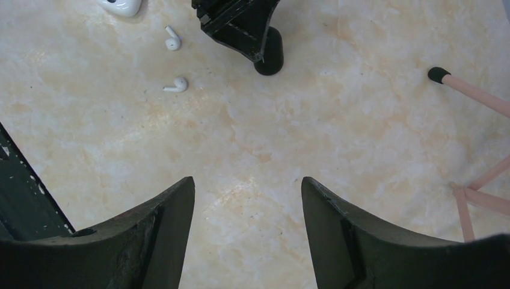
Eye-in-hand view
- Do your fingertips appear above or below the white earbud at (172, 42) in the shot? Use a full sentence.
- The fingertips appear below the white earbud at (172, 42) in the shot.
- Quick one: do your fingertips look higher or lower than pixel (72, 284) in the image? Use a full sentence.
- The fingertips are higher in the image.
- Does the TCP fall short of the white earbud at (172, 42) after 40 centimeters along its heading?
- No.
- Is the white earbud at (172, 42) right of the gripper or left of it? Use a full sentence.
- Aligning the TCP with the white earbud at (172, 42) requires a shift to the left.
